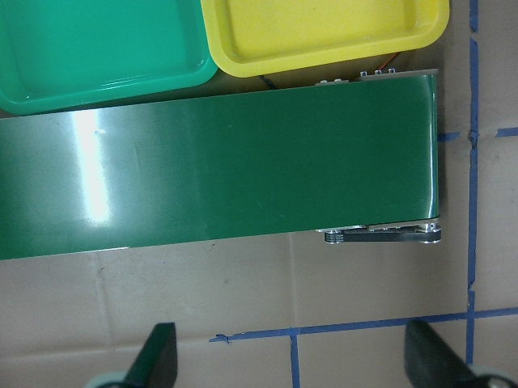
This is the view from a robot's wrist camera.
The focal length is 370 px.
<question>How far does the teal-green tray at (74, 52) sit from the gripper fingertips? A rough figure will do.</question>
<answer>0.42 m</answer>
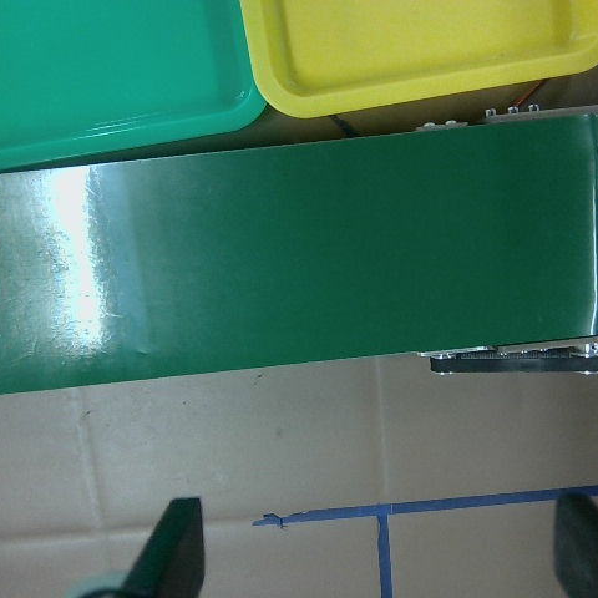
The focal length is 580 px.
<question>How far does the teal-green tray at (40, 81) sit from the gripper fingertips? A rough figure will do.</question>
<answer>0.42 m</answer>
